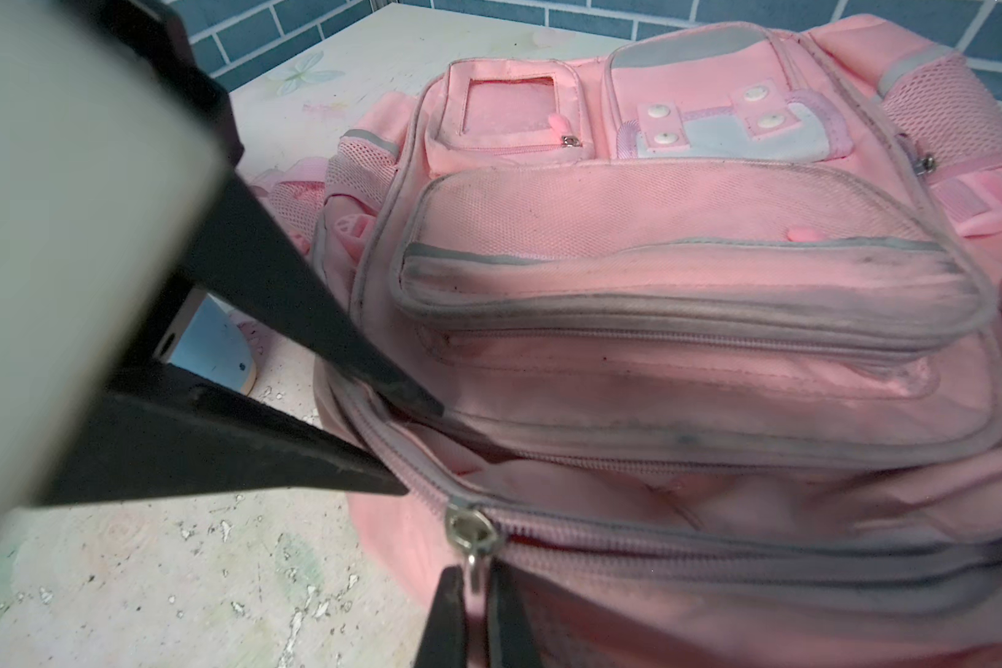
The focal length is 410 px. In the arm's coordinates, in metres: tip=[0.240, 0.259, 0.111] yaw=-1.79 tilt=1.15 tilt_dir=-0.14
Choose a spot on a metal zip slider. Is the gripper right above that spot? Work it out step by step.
Metal zip slider: at (472, 532)
Where the gripper would land: (467, 587)
Gap right in the picture ≈ 0.002 m
Gap up in the picture ≈ 0.008 m
Picture right, in the arm's axes = (cos(yaw), sin(yaw)) = (cos(-1.79), sin(-1.79)) = (-0.217, -0.976)
Picture up, in the arm's axes = (-sin(yaw), cos(yaw)) = (0.976, -0.217)
Move = gap right × picture right + gap up × picture up = 0.002 × (-0.217, -0.976) + 0.008 × (0.976, -0.217) = (0.007, -0.004) m
Goal = tip + move = (0.240, 0.259) + (0.007, -0.004) = (0.247, 0.255) m
Distance to move = √(0.007² + (-0.004)²) = 0.008 m
Lined up (within 0.02 m)? 0.008 < 0.02, so yes
